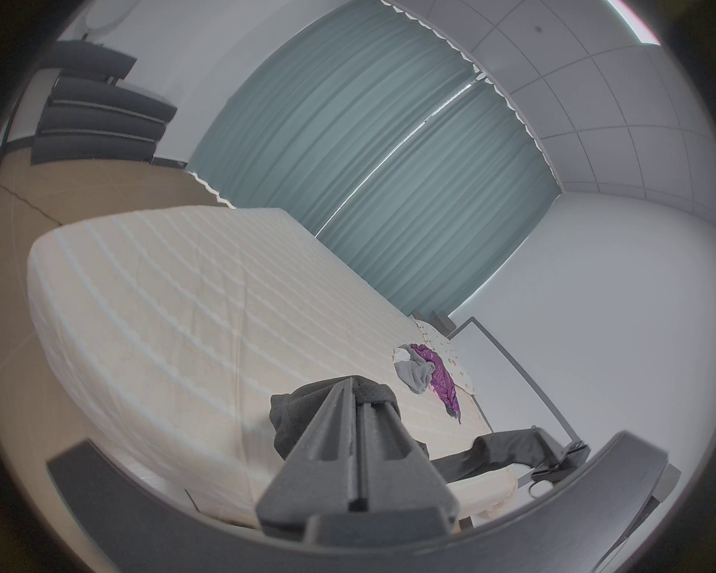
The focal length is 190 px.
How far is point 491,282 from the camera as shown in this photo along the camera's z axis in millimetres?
1879

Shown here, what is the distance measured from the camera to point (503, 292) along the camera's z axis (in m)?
1.663

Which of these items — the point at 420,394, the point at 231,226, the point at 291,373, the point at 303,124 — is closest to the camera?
the point at 291,373

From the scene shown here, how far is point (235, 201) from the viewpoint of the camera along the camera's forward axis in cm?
161.8

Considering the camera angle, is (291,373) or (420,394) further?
(420,394)

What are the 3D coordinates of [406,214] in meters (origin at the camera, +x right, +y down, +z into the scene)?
(0.459, -0.674, 1.710)

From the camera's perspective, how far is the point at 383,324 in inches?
43.74

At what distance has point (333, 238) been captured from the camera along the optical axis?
178.7 cm

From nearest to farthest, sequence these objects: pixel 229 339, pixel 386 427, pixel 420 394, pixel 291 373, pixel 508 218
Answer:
pixel 386 427 → pixel 229 339 → pixel 291 373 → pixel 420 394 → pixel 508 218

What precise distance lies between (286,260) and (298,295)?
0.211 m

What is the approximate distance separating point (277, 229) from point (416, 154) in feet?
4.633

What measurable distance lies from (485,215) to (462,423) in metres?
1.875

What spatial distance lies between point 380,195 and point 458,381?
1.649 metres

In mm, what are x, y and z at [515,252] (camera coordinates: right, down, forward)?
(1813, -387, 1815)

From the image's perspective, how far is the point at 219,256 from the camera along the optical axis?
0.480 meters

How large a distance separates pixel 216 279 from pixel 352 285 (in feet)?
2.934

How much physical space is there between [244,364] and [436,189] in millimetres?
1926

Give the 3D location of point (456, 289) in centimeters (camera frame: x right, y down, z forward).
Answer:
(111.0, 3.6, 202.0)

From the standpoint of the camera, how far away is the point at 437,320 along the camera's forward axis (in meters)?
2.064

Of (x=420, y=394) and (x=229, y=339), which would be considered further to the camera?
(x=420, y=394)

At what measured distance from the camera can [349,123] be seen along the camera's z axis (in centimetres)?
139.2

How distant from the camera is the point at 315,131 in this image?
1.413 meters

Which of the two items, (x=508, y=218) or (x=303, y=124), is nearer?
(x=303, y=124)
